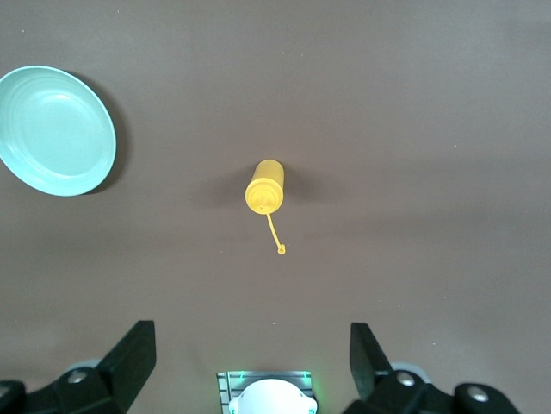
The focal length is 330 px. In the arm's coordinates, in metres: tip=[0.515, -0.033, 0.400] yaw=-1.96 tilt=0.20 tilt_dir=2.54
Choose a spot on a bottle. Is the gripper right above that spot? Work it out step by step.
Bottle: at (265, 188)
Going straight down, the gripper lands at: (274, 193)
Error right in the picture ~ -0.011 m
Error up in the picture ~ 0.006 m
Picture right, in the arm's axes = (cos(yaw), sin(yaw)) = (cos(-1.96), sin(-1.96)) = (-0.379, -0.925)
Picture up, in the arm's axes = (-sin(yaw), cos(yaw)) = (0.925, -0.379)
Move = error right * picture right + error up * picture up = -0.011 * (-0.379, -0.925) + 0.006 * (0.925, -0.379) = (0.010, 0.008) m
Target = tip + move = (0.515, -0.033) + (0.010, 0.008) = (0.525, -0.025) m
Length of the move = sqrt(0.010**2 + 0.008**2) = 0.013 m
Lined up (within 0.02 m)? 0.013 < 0.02, so yes
